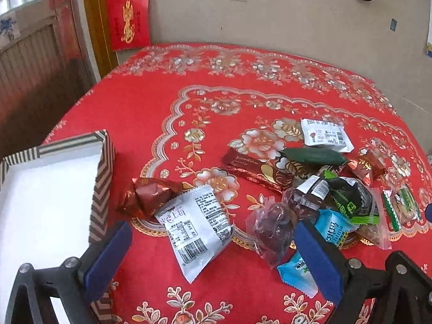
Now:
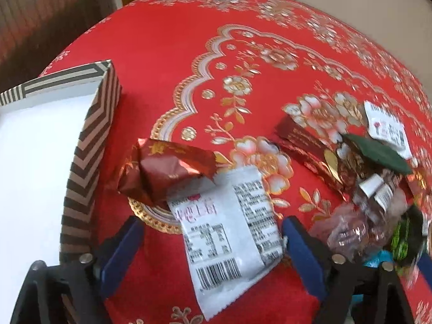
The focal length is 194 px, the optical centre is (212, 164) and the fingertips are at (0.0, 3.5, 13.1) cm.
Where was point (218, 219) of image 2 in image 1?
[187, 217]
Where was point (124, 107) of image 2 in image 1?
[119, 161]
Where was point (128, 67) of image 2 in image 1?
[116, 132]
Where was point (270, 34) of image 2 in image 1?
[219, 88]
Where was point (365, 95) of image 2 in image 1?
[304, 113]
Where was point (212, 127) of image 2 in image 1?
[179, 167]
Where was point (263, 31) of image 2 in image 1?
[213, 86]
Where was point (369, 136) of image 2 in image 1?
[306, 146]
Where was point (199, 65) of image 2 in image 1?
[166, 125]
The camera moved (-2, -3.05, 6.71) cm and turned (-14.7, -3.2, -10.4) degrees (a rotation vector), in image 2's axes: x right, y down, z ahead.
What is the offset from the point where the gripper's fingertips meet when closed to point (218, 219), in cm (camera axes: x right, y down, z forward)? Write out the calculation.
Match in image 1: (187, 217)
Lens distortion: small
Without the rotation = (187, 217) rotated by (14.7, 3.2, 10.4) degrees = (194, 162)
Parallax in y = 162 - 219 = -57 px
Pixels from centre = 162 - 164 = -2 px
Depth = (focal length * move down - pixels from centre * move ahead) / parallax = (194 * (-3.05) - (-2) * 6.71) / (-57) = (-591.7 - (-13.42)) / (-57) = -578.28 / (-57) = 10.1 cm
Right of the camera = (x - centre x) * depth / focal length = (218 - 212) * 10.1 / 194 = 0.3 cm
Down from the camera = (y - centre y) * depth / focal length = (219 - 164) * 10.1 / 194 = 2.9 cm
Offset = (right, down, depth) - fingertips = (0.3, 2.9, 10.1) - (0.0, 3.5, 13.1) = (0.3, -0.6, -3.0) cm
If I closed now, would that point be between the fingertips? maybe
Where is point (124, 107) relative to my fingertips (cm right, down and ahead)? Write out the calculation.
Match in image 1: (119, 161)
Lens distortion: too large to triangulate
Depth ~ 15.2 cm
Right of the camera ~ -7.7 cm
Down from the camera ~ -5.0 cm
Offset = (right, down, depth) - fingertips = (-7.7, -5.0, 15.2) - (0.0, 3.5, 13.1) = (-7.7, -8.5, 2.1) cm
If I closed now, would that point be between the fingertips? no
